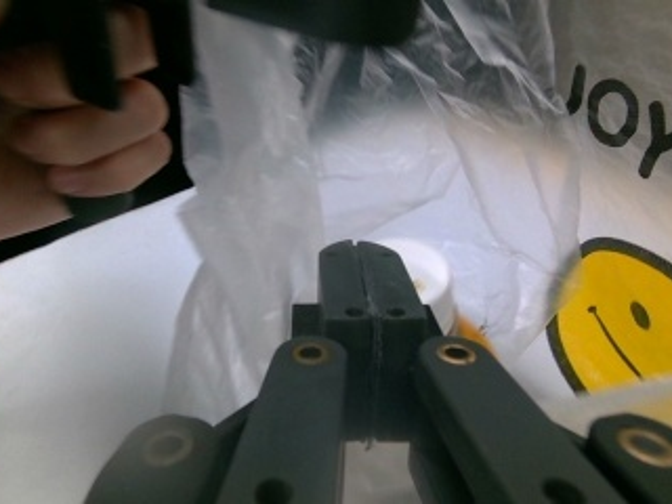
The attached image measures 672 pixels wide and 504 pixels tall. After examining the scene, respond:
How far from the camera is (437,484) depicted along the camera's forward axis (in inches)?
2.50

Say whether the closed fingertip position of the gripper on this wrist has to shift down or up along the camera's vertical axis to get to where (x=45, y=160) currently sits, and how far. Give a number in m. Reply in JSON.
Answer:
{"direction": "up", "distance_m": 0.035}

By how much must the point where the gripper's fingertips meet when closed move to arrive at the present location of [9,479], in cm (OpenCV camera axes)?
(-20.5, 13.4, 15.7)

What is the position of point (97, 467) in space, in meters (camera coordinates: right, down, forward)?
(-0.144, 0.131, 0.268)

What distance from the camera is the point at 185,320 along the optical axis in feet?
1.159

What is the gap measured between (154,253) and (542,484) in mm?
433

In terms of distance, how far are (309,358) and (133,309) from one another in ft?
1.129

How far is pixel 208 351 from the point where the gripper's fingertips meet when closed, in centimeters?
24.2

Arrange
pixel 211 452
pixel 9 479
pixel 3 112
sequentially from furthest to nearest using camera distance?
pixel 9 479 > pixel 3 112 > pixel 211 452

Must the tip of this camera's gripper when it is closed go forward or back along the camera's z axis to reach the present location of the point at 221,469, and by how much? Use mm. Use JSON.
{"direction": "back", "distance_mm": 58}

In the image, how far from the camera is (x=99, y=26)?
9.8 centimetres

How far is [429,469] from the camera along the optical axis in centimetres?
6.7

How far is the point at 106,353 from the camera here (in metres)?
0.339

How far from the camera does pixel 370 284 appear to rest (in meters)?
0.094

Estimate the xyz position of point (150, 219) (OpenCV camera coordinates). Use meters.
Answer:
(-0.200, -0.035, 0.481)

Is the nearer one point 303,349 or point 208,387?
point 303,349

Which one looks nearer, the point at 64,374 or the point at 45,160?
the point at 45,160

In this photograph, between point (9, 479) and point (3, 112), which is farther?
point (9, 479)

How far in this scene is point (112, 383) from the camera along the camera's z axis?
31.7 centimetres

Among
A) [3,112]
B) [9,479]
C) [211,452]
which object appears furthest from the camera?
[9,479]

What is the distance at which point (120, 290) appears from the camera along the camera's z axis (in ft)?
1.296

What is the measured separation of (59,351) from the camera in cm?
34.8

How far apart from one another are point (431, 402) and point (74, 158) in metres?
0.130

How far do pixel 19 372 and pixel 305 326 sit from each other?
352mm

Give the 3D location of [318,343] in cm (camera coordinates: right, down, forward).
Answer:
(-0.3, 1.5, 7.4)

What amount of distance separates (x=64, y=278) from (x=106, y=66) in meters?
0.385

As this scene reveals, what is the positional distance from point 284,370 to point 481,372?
0.092 feet
